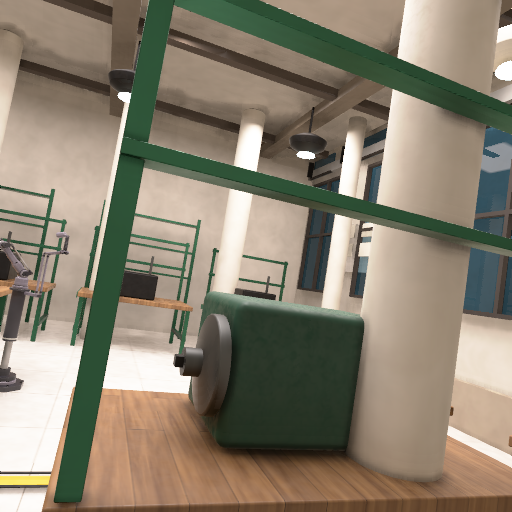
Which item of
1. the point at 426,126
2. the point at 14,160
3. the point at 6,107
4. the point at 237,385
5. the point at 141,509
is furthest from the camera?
the point at 14,160

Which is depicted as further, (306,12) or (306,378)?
(306,12)

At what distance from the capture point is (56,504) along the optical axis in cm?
92.3

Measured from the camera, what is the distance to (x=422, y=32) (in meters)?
1.542

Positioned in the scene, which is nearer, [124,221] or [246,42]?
[124,221]

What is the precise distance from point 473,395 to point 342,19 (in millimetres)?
4630

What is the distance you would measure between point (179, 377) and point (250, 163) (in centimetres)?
408.0

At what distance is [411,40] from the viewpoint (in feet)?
5.190

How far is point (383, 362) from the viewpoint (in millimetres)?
1437

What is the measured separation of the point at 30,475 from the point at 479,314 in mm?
4579

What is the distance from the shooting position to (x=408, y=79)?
1.278 meters

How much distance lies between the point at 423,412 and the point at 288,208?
27.656 feet

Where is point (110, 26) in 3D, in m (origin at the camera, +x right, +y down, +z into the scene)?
(-2.055, -3.242, 5.823)

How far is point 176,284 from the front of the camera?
8.732 metres

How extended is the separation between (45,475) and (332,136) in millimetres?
7667

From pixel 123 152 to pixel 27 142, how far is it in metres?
8.150

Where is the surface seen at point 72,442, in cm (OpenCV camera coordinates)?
(-41.8, 42.5, 93.8)

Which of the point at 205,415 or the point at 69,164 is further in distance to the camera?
the point at 69,164

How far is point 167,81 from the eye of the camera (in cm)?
722.3

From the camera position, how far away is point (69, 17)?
5.766 metres

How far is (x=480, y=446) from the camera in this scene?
14.121ft

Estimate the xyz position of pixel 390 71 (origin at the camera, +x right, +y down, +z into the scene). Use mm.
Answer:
(408, -560, 1251)

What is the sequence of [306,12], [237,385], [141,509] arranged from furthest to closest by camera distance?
[306,12] > [237,385] > [141,509]
